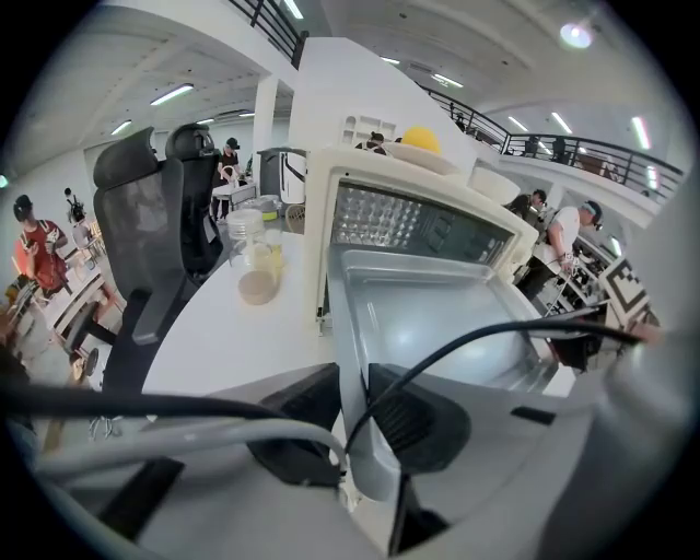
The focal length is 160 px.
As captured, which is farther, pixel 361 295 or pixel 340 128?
pixel 340 128

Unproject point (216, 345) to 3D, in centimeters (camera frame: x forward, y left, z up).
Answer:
(21.8, 22.8, -10.9)

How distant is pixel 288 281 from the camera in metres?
0.355

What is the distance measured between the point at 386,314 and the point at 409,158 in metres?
0.174

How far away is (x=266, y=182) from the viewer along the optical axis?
210.9cm

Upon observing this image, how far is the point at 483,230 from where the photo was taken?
10.93 inches

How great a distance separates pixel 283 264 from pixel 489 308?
1.408 feet

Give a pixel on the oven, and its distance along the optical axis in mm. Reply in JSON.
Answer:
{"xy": [327, 208], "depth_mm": 153}

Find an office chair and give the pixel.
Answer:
(143, 218)

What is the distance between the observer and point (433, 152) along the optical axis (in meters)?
0.139

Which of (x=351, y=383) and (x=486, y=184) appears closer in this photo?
(x=351, y=383)

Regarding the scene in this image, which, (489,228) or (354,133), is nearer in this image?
(489,228)

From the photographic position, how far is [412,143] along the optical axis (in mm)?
141

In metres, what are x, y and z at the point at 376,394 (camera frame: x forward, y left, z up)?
(0.089, -0.015, -0.071)

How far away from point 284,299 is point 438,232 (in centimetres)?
42.4

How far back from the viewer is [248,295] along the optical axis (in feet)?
0.903

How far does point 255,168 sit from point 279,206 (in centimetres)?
275.4

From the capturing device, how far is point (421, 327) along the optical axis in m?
0.152

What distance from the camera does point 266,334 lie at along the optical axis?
25.5 centimetres
